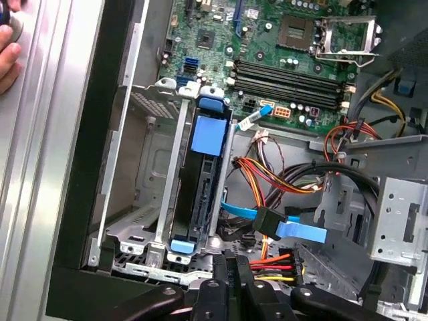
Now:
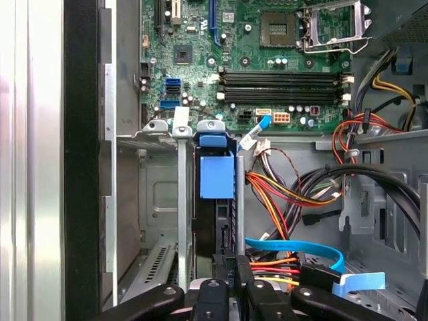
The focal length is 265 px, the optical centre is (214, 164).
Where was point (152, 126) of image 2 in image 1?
[163, 82]
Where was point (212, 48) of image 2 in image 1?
[232, 38]
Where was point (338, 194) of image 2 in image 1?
[318, 188]
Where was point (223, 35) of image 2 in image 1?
[244, 28]
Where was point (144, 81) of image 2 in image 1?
[165, 56]
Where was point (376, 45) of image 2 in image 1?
[382, 62]
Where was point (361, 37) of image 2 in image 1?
[369, 52]
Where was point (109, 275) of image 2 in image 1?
[102, 197]
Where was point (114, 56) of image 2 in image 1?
[143, 18]
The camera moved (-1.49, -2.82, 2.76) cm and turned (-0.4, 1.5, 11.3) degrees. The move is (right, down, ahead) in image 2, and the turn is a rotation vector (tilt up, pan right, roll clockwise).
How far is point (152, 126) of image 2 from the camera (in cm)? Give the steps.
Match in image 1: (163, 82)
Lens distortion: small
With the camera's turn undone = (163, 82) rotated by (0.4, -1.5, -11.3) degrees = (140, 92)
Parallax in y = 92 - 126 = -34 px
Pixels from centre = 92 - 164 = -72 px
Depth = (focal length · move down - pixels from centre · move ahead) / parallax = (265 · (-2.82) - (-72) · 2.76) / (-34) = (-747.3 - (-198.72)) / (-34) = -548.58 / (-34) = 16.1 cm
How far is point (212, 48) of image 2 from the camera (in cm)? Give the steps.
Match in image 1: (232, 38)
Lens distortion: small
With the camera's turn undone = (232, 38) rotated by (0.4, -1.5, -11.3) degrees = (200, 35)
Parallax in y = 35 - 48 = -13 px
Pixels from centre = 35 - 164 = -129 px
Depth = (focal length · move down - pixels from centre · move ahead) / parallax = (265 · (-2.82) - (-129) · 2.76) / (-13) = (-747.3 - (-356.04)) / (-13) = -391.26 / (-13) = 30.1 cm
